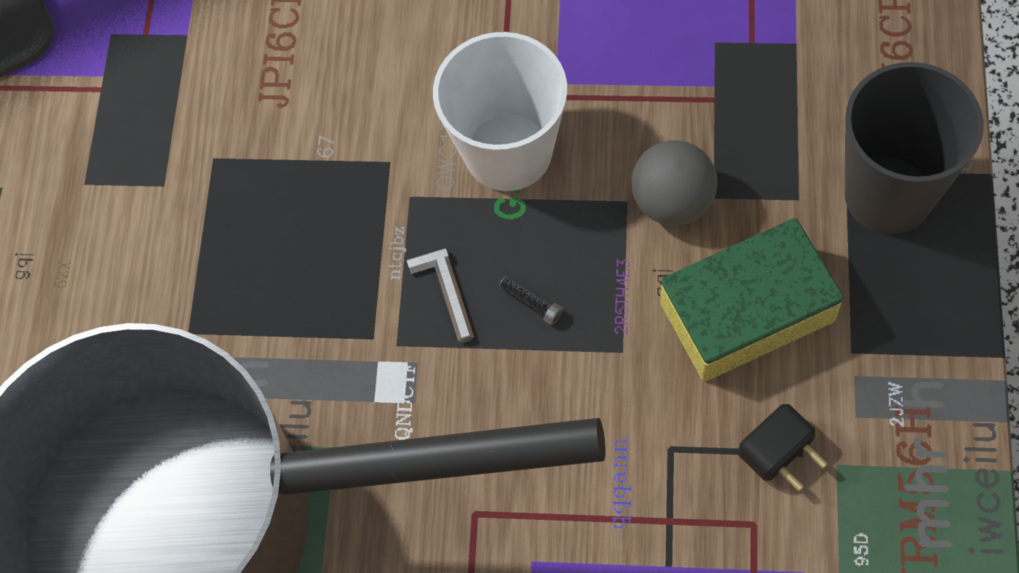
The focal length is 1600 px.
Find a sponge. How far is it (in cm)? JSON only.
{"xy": [750, 299], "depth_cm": 90.8}
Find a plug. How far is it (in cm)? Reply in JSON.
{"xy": [779, 445], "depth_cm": 88.9}
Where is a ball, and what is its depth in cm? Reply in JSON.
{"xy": [674, 182], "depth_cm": 92.7}
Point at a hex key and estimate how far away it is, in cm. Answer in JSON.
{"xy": [447, 289], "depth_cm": 95.3}
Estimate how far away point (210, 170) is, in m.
1.004
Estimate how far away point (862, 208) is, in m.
0.938
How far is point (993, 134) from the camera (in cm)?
189.4
